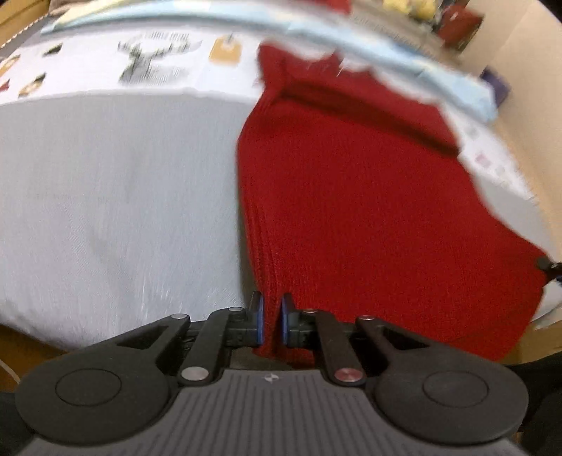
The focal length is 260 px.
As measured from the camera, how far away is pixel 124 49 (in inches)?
14.14

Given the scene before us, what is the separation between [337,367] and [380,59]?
34.73 inches

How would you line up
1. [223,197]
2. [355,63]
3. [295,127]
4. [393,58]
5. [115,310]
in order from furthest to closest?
[393,58] → [355,63] → [295,127] → [223,197] → [115,310]

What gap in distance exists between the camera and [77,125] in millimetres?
254

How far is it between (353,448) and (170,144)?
31.2 centimetres

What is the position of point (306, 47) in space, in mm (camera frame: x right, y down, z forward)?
(82, -478, 532)

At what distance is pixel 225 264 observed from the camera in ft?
0.748

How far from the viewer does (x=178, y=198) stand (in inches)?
9.69

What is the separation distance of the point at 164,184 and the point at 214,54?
1.093 ft

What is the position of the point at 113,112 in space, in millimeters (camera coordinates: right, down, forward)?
(-219, -169, 279)

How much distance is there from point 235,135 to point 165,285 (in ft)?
0.656

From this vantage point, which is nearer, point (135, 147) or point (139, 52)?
point (135, 147)

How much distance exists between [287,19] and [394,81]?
0.368 meters

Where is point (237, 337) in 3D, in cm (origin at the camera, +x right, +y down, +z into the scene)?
(-1.4, 4.0, 9.7)

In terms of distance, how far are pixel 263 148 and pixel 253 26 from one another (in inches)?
20.85

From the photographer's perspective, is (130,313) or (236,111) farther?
(236,111)

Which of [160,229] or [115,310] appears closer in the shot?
[115,310]

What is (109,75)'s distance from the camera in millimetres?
314

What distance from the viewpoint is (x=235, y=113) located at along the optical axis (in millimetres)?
328

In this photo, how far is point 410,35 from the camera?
99.9 centimetres

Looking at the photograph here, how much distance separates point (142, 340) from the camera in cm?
7.7

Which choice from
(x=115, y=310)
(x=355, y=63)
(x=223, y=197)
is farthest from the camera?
(x=355, y=63)

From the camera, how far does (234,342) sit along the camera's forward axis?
0.317 ft
